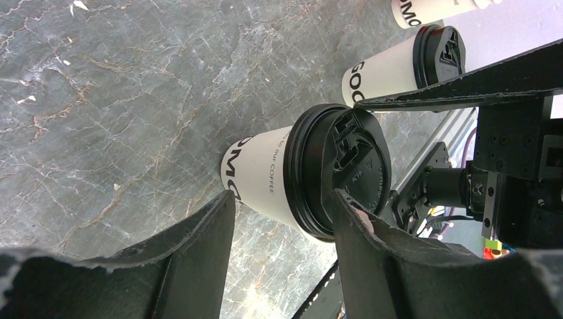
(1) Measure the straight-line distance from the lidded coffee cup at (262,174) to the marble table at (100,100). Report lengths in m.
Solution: 0.130 m
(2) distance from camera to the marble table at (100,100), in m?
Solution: 0.203 m
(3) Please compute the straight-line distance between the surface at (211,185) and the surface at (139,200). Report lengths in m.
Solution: 0.059 m
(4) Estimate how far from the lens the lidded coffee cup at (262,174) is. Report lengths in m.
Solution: 0.184 m
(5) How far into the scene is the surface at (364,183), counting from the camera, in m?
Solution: 0.185 m
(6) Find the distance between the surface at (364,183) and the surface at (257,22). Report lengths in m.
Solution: 0.202 m
